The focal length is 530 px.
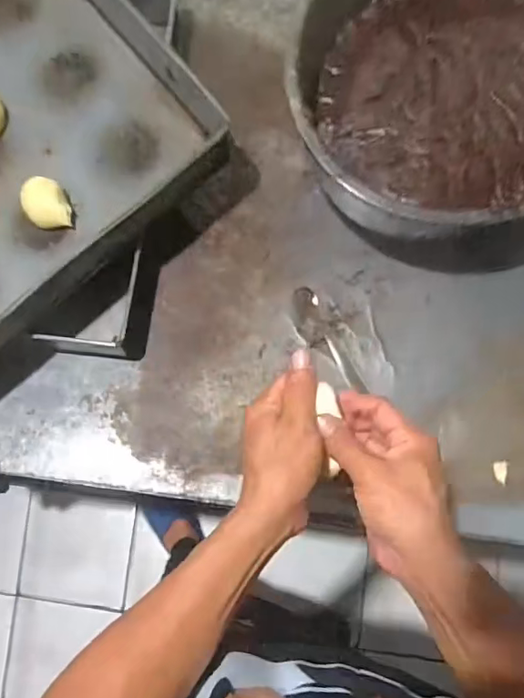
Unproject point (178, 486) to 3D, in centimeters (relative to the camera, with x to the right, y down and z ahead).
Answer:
(-10.5, 17.5, 65.0)

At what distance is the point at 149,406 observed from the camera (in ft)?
2.215

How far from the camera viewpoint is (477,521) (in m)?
0.662

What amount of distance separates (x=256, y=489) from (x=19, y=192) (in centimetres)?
50.2

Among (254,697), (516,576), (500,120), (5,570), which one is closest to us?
(254,697)

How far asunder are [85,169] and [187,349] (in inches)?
9.69

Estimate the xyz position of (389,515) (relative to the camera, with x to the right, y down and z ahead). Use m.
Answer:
(0.093, 0.124, 0.392)

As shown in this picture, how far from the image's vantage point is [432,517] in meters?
0.388

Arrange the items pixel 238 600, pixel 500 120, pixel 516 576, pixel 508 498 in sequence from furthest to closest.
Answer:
pixel 516 576, pixel 500 120, pixel 508 498, pixel 238 600

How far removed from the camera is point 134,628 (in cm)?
33.0

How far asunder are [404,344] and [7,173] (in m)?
0.536

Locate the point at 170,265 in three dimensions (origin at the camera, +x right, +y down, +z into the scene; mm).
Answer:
(-122, -98, 736)

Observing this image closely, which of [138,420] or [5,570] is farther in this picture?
[5,570]

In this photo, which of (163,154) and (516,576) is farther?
(516,576)

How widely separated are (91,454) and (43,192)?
31.5cm

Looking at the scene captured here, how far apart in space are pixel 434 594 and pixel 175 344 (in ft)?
1.457

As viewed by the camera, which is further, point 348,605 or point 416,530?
point 348,605

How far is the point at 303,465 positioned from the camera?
402 millimetres

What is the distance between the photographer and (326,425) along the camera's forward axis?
426mm

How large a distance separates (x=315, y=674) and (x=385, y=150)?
1.940 ft

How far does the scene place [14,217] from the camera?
2.244 feet

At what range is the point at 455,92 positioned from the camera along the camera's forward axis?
74.0 centimetres

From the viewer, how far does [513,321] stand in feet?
2.403
